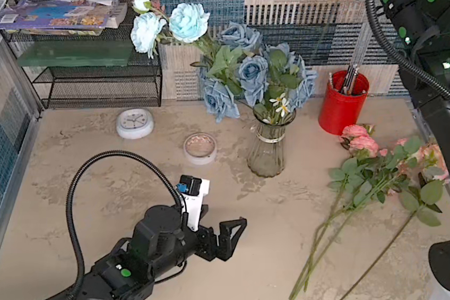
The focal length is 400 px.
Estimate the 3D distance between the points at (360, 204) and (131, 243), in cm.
58.5
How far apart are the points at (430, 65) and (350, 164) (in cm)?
57.0
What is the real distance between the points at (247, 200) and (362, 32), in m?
0.553
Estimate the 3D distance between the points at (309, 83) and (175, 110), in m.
0.537
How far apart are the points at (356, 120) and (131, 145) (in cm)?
64.0
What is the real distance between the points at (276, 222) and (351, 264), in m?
0.192
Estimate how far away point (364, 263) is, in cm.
91.0
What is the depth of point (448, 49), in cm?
54.2
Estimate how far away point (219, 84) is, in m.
0.785
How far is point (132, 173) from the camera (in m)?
1.067
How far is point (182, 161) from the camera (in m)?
1.095
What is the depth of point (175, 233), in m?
0.603
